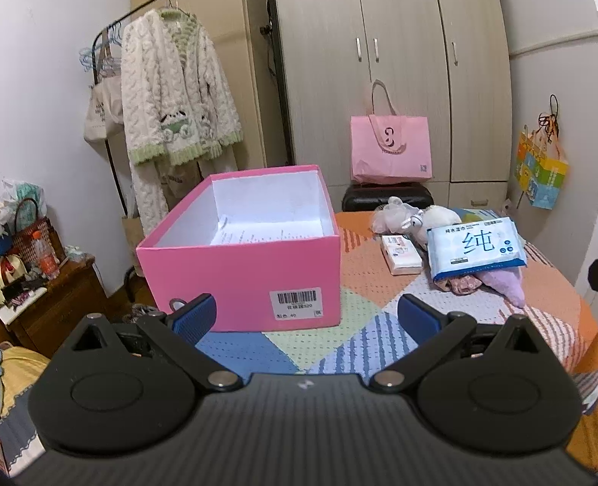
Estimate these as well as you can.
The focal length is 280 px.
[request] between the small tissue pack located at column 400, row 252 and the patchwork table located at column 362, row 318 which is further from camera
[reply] Checking the small tissue pack located at column 400, row 252 against the patchwork table located at column 362, row 318, the farther from the camera turns out to be the small tissue pack.
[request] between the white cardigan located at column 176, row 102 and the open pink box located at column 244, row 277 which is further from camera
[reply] Checking the white cardigan located at column 176, row 102 against the open pink box located at column 244, row 277, the farther from the camera turns out to be the white cardigan.
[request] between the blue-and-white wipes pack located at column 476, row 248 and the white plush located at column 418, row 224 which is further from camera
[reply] Checking the blue-and-white wipes pack located at column 476, row 248 against the white plush located at column 418, row 224, the farther from the camera turns out to be the white plush.
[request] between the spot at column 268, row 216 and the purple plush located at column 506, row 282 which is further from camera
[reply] Checking the spot at column 268, row 216 against the purple plush located at column 506, row 282, the farther from the camera turns out to be the spot at column 268, row 216.
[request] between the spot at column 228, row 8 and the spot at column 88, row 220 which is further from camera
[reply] Checking the spot at column 228, row 8 against the spot at column 88, row 220, the farther from the camera turns out to be the spot at column 88, row 220.
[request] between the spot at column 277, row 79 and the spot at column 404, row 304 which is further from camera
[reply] Checking the spot at column 277, row 79 against the spot at column 404, row 304, the farther from the camera turns out to be the spot at column 277, row 79.
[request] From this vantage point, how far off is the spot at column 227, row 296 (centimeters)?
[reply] From where the picture was taken, the spot at column 227, row 296 is about 27.3 cm away.
